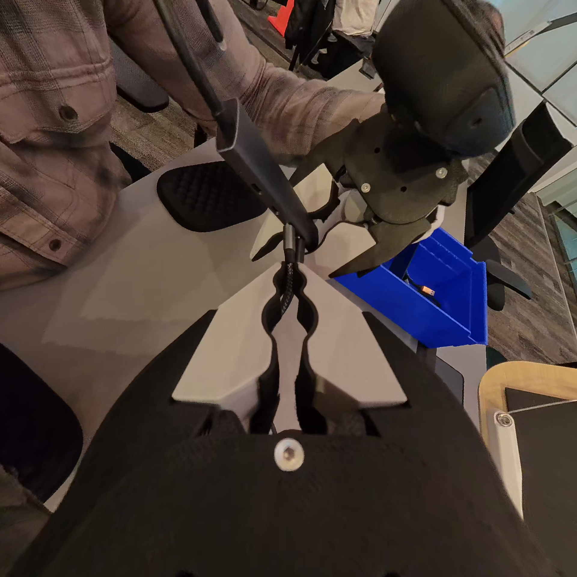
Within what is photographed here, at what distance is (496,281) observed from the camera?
100.4 centimetres

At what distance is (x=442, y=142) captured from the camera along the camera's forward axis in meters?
0.092

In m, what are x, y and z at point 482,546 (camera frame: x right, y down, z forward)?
(0.031, 0.042, 0.039)

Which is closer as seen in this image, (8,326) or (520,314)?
(8,326)

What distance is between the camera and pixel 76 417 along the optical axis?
0.794 feet

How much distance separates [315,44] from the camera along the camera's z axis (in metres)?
1.657

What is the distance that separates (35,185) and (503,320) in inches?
105.31

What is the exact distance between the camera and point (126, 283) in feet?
1.038

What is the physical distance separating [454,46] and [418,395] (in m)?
0.099

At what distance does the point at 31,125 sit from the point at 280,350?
0.346 meters

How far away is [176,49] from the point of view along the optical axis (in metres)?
0.070

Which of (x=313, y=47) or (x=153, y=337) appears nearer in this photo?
(x=153, y=337)

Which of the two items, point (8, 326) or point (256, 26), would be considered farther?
point (256, 26)

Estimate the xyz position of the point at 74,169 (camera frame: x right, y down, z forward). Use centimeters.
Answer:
(-23.7, -13.2, 26.8)

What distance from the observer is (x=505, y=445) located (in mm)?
214

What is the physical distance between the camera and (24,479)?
0.667 feet

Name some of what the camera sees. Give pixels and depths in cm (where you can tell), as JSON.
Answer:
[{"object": "blue bin", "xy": [390, 306], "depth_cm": 43.9}, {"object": "plaid shirt", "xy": [47, 140], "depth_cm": 22.8}, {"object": "hub", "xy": [259, 168], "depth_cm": 10.4}, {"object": "braided black USB-C cable", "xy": [287, 296]}]

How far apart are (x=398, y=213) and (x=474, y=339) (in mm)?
384
